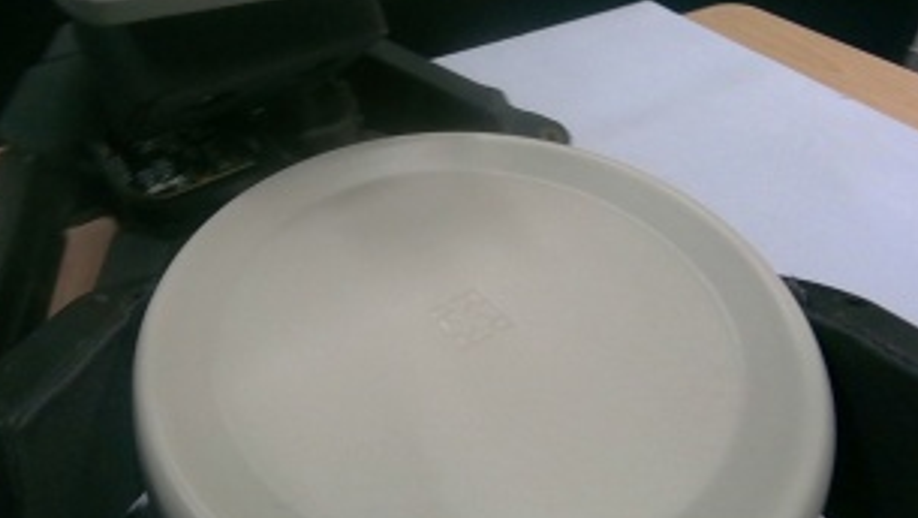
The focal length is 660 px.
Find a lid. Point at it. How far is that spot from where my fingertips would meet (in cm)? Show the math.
Where the fingertips would meet: pixel (451, 305), depth ≈ 11.2 cm
Lid: pixel (483, 393), depth ≈ 7.1 cm
Ahead = object depth - fingertip depth = 7.1 - 11.2 = -4.1 cm
Right of the fingertips ≈ 0.0 cm
Down from the fingertips ≈ 0.7 cm
Total distance = sqrt(ahead^2 + right^2 + down^2) = sqrt((-4.1)^2 + 0.0^2 + 0.7^2) = 4.2 cm
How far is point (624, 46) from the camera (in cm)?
48.5
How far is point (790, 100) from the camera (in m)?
0.41
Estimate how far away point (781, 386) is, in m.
0.07
